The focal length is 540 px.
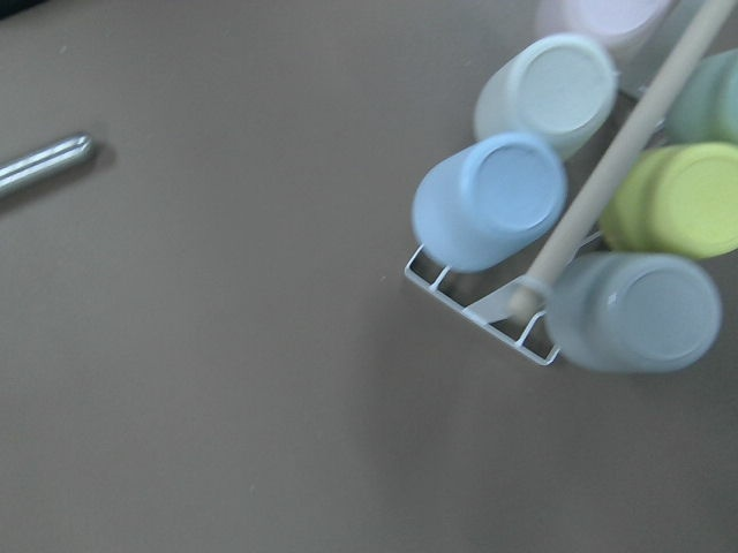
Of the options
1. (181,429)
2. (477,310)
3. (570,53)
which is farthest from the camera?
(181,429)

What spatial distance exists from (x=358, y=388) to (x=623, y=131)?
0.850ft

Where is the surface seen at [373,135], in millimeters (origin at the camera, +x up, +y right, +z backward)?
(121, 3, -447)

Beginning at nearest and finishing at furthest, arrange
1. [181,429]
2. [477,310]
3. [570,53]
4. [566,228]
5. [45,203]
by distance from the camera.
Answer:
[566,228] → [570,53] → [477,310] → [181,429] → [45,203]

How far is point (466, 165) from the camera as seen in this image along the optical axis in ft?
0.893

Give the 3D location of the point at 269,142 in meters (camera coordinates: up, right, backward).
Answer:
(0.115, -0.084, -0.450)

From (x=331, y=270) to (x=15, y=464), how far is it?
29.2 cm

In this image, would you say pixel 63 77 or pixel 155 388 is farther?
pixel 63 77

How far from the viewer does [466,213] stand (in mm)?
271

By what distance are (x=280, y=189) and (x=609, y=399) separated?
12.12 inches

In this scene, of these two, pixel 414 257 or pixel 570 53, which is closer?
pixel 570 53

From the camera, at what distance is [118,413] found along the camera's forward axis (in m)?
0.423

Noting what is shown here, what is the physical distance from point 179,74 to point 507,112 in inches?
12.17

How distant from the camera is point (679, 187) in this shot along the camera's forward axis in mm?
271

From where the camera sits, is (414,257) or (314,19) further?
(314,19)

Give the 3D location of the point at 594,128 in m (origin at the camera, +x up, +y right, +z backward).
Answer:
(0.080, 0.119, -0.284)

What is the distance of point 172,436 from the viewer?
41.9 cm

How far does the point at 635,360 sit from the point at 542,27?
205 mm

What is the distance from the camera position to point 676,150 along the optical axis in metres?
0.282

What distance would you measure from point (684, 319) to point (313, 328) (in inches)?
10.21

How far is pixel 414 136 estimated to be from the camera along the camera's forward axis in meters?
0.446

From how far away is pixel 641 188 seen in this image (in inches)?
11.51

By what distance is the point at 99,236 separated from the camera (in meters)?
0.444
